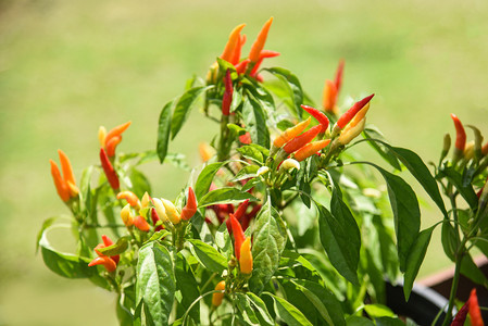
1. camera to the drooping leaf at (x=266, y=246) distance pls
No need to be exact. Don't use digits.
Fifty-six centimetres
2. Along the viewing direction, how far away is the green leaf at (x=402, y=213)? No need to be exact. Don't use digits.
Fifty-nine centimetres
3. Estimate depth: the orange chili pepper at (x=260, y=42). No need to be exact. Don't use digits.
Sixty-seven centimetres
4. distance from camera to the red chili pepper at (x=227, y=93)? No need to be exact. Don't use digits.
Sixty-five centimetres
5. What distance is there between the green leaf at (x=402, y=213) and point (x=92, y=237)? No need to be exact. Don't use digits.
Twenty-seven centimetres
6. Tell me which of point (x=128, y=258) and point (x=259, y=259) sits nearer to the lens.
Point (x=259, y=259)
